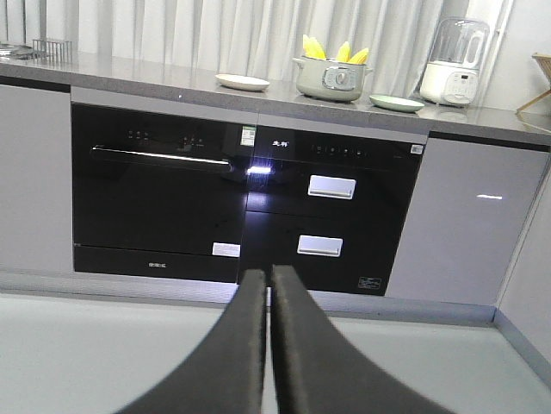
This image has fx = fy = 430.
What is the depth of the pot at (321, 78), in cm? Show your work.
True span ≈ 24.5 cm
Endpoints: (298, 75), (362, 84)
Span in the image = √((362 - 298)² + (84 - 75)²) = 65 px
Distance from the camera = focal length × true span / span in the image = 430 × 24.5 / 65 = 162.1 cm
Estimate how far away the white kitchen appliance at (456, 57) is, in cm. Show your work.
True span ≈ 36.4 cm
Endpoints: (445, 103), (466, 19)
Span in the image = √((466 - 445)² + (103 - 19)²) = 87 px
Distance from the camera = focal length × true span / span in the image = 430 × 36.4 / 87 = 179.9 cm
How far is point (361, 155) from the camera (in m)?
1.487
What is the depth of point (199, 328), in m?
1.511
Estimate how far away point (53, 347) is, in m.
1.332
